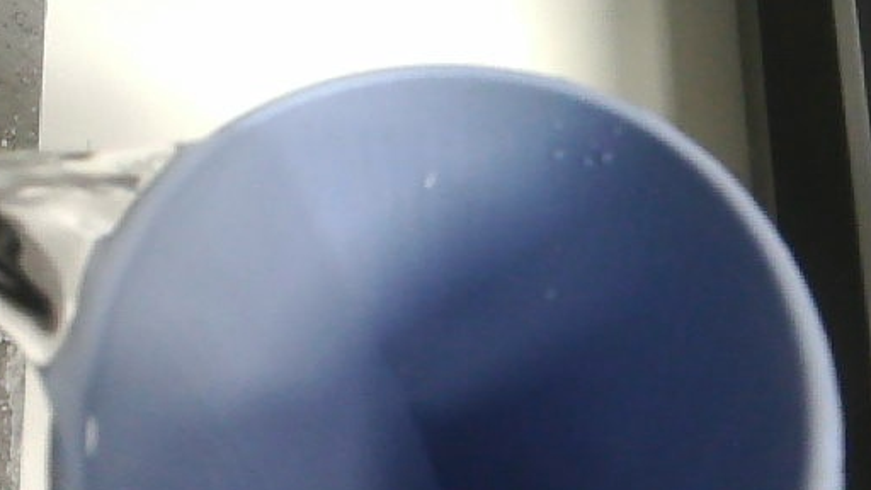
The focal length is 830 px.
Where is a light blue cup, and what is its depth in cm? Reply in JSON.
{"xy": [438, 378], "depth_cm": 12.5}
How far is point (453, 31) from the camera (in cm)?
33.5
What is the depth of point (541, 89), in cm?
8.9
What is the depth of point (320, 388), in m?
0.11
